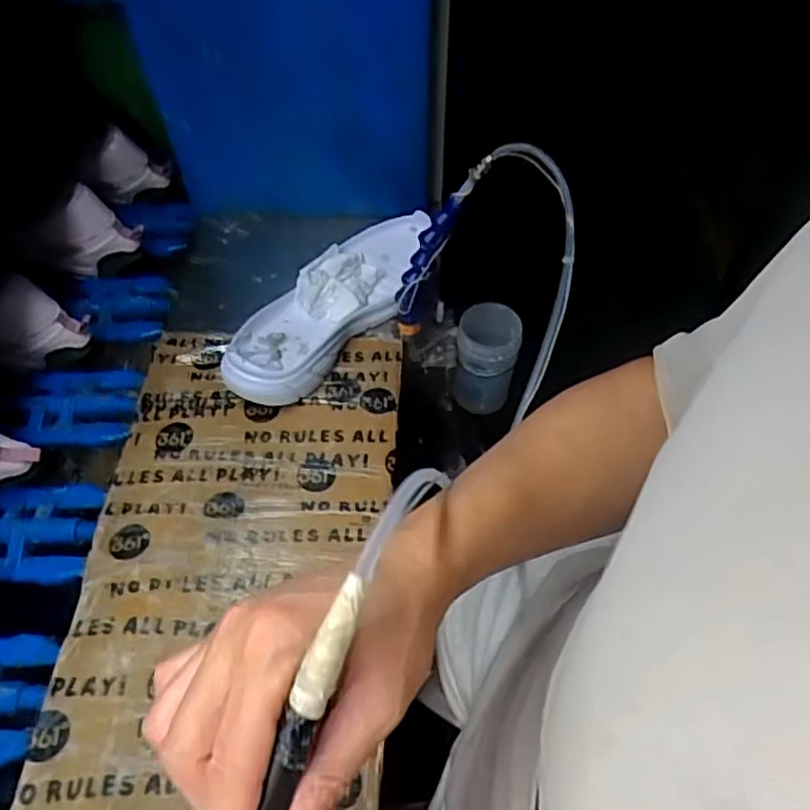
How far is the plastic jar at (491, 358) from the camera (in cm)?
79.4
